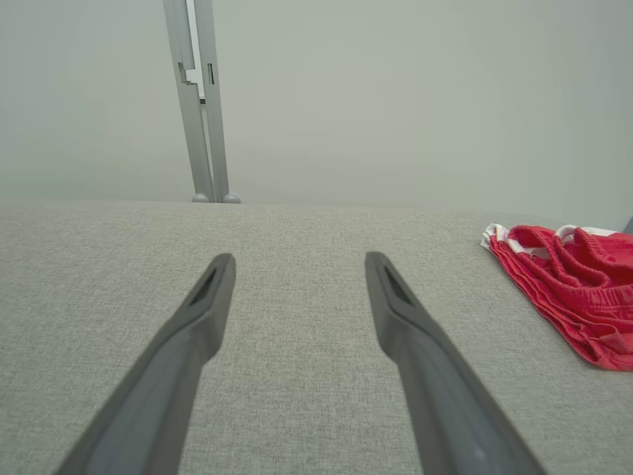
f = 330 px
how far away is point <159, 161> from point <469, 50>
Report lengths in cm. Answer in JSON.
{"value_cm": 62.8}
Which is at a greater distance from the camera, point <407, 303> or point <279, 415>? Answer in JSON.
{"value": "point <279, 415>"}
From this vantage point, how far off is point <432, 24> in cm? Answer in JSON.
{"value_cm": 55.9}
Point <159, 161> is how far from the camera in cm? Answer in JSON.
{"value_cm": 66.4}
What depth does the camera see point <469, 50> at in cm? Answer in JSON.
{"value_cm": 58.3}
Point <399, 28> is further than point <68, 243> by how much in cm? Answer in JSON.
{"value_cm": 25.9}
